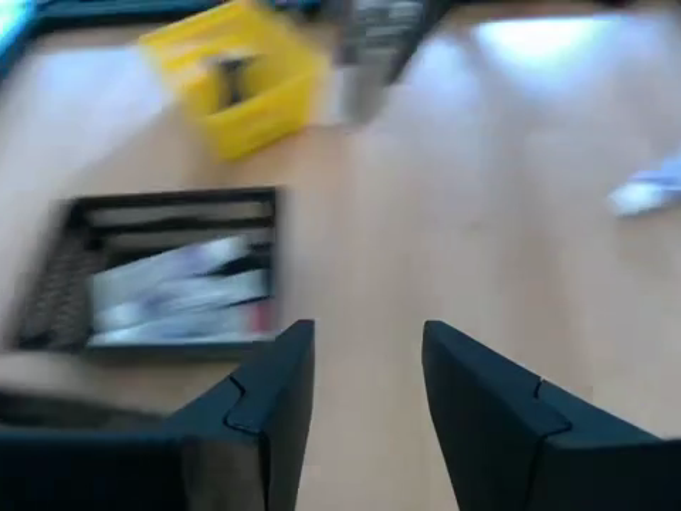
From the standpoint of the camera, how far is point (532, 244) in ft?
1.057

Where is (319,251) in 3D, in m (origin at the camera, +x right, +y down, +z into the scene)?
(-0.015, -0.002, 0.333)

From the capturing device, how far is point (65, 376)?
0.956 feet

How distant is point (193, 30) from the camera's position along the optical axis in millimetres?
427

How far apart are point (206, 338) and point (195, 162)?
18.1 centimetres

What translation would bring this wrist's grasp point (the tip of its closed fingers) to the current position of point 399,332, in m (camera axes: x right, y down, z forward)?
(0.031, 0.029, 0.183)

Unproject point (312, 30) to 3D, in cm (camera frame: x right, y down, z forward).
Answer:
(-3.1, -24.6, 50.2)

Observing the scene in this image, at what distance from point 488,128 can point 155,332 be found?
0.307 m

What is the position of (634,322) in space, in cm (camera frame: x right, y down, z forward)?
(18.0, 4.1, 28.4)

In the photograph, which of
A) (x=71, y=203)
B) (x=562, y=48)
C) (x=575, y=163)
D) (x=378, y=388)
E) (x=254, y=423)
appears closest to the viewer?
(x=254, y=423)

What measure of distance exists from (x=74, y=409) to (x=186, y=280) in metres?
0.101

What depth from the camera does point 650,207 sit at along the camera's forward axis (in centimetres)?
32.1

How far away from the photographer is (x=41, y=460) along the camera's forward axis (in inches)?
1.35

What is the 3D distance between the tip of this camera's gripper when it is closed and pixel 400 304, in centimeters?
19.7

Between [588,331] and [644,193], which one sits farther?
[644,193]

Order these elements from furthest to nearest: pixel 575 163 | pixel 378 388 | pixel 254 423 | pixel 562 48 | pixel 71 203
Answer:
pixel 562 48, pixel 575 163, pixel 71 203, pixel 378 388, pixel 254 423

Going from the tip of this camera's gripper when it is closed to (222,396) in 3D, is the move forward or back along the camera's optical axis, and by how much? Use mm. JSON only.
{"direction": "back", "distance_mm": 42}

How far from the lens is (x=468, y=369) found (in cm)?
7.9

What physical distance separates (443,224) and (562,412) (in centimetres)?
28.1

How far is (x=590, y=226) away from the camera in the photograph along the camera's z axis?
12.88 inches

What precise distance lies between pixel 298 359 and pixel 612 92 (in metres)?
0.435

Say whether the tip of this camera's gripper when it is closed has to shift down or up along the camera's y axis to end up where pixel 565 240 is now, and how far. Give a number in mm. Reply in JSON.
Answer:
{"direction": "up", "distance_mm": 31}

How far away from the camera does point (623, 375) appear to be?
0.267 meters

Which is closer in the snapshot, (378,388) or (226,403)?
(226,403)

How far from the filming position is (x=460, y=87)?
16.78 inches

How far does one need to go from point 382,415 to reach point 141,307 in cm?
16.6

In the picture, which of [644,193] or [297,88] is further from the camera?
[297,88]
